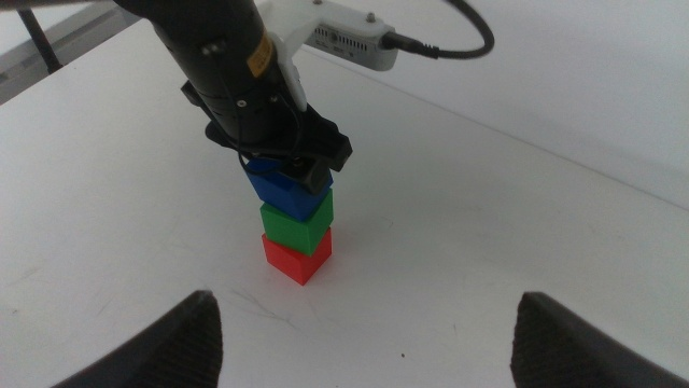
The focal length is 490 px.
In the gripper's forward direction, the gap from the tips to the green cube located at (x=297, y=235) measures 12.0 inches.
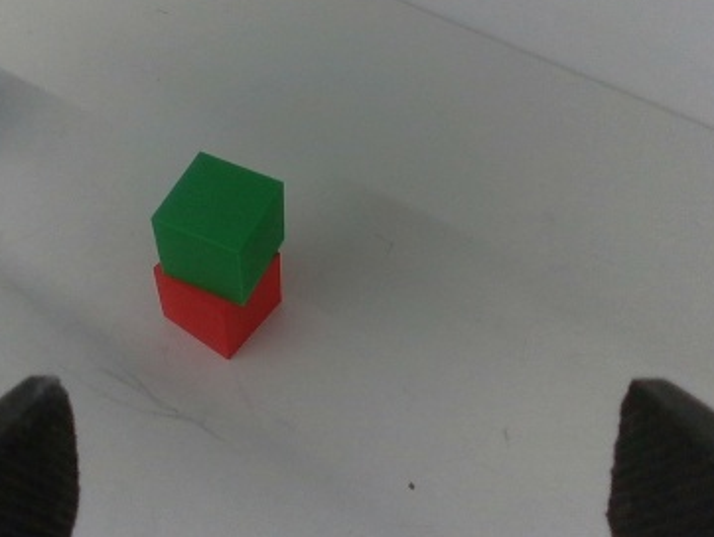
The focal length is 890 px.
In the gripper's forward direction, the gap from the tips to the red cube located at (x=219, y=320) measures 12.8 inches.
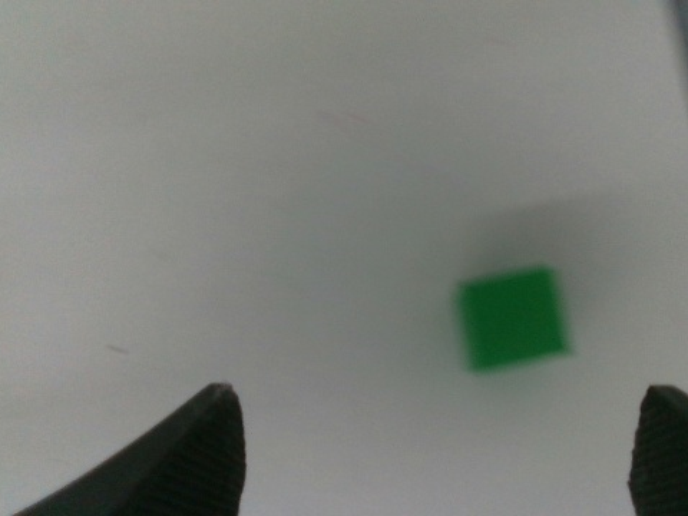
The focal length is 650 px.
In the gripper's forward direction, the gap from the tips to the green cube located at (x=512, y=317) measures 8.2 inches.
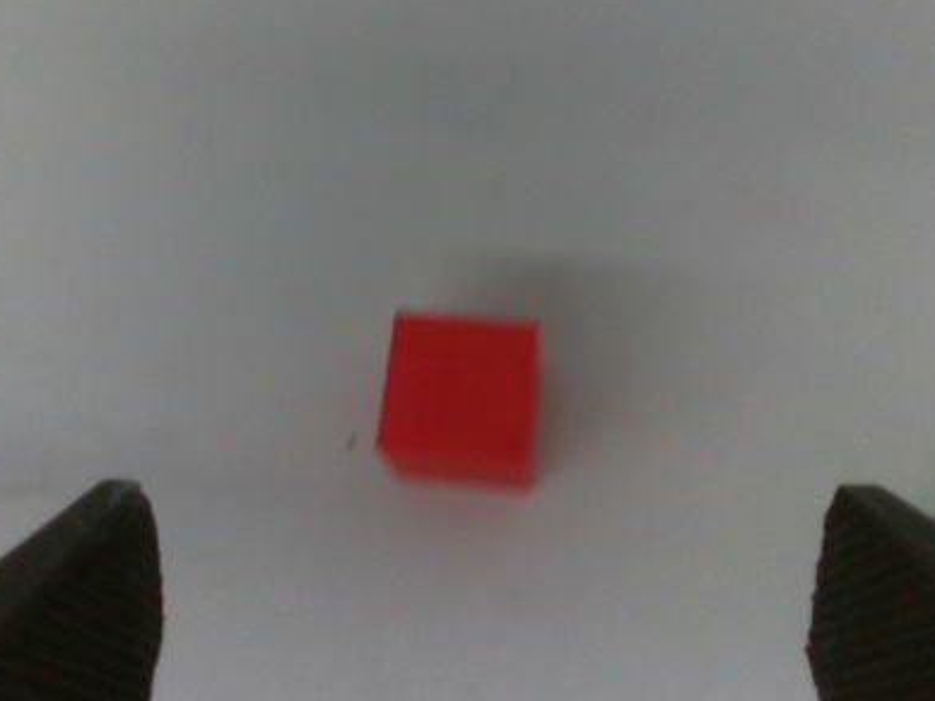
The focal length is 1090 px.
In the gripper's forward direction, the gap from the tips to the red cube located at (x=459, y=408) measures 8.8 inches.
